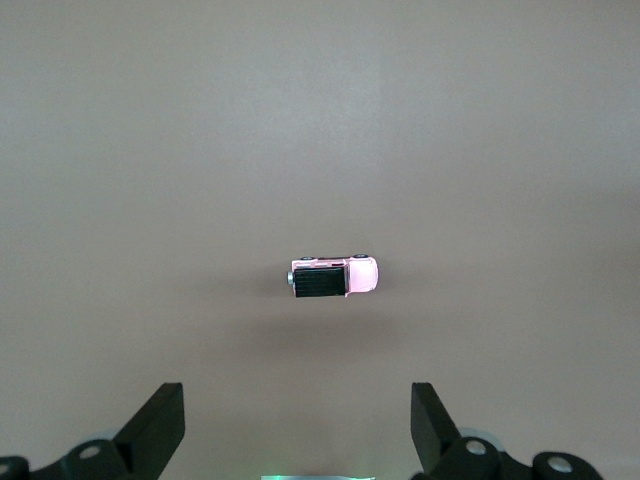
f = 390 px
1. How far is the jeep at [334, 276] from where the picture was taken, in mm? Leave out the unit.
539
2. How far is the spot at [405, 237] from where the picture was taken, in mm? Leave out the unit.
579
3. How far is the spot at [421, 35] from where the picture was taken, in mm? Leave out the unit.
528
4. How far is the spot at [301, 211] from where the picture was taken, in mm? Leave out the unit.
574
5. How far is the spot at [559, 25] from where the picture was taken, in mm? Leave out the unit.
524
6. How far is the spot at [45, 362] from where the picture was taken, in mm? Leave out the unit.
619
